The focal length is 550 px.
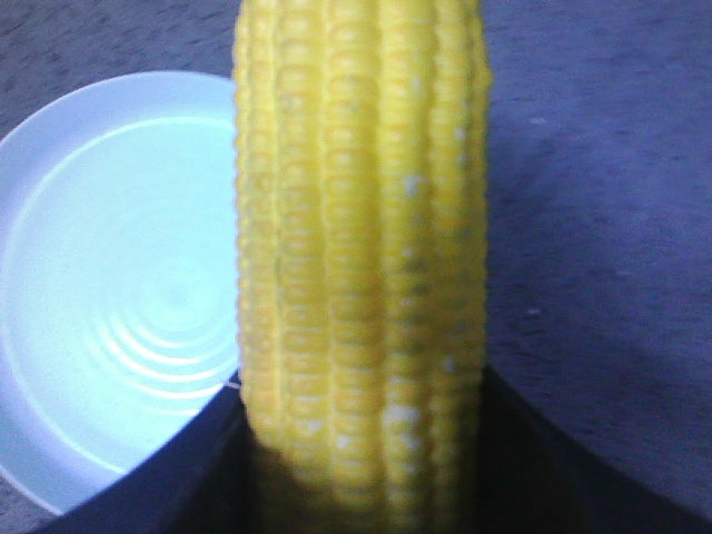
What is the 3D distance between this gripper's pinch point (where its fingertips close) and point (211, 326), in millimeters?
122

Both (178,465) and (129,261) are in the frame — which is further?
(129,261)

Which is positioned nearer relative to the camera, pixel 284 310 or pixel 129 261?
pixel 284 310

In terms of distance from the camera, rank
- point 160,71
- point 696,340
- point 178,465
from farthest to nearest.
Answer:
point 160,71, point 696,340, point 178,465

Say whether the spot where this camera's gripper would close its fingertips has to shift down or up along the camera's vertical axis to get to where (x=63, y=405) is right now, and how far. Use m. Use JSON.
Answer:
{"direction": "down", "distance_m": 0.028}

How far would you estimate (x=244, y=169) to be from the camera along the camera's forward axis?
0.305 feet

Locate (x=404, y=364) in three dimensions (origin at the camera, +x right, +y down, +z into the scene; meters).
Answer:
(0.008, 0.017, 0.082)

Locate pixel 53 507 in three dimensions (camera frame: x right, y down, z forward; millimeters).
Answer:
(-109, 92, 201)

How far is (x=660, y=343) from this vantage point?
0.220 m

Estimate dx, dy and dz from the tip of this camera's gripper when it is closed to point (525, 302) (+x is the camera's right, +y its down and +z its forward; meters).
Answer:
(0.068, -0.012, 0.109)

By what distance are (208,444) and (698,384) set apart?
8.20 inches

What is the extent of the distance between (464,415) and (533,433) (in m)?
0.012

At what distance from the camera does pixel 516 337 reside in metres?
0.223

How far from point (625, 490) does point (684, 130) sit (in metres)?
0.215

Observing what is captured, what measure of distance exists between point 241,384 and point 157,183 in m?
0.166

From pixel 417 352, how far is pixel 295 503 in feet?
0.097

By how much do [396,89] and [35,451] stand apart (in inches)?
8.17

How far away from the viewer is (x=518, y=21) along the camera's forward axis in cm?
24.9

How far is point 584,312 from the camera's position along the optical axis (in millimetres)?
223

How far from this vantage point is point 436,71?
0.279ft

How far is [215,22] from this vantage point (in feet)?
0.829

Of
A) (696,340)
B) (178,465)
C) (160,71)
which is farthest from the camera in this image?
(160,71)

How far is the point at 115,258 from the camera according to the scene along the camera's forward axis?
0.231 meters

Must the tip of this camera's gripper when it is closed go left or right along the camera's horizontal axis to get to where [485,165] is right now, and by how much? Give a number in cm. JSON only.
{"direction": "right", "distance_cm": 2.0}

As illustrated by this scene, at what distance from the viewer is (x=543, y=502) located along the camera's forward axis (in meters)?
0.070

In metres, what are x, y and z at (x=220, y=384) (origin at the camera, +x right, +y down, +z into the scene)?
(-0.052, 0.052, 0.218)

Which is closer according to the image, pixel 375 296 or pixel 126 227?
pixel 375 296
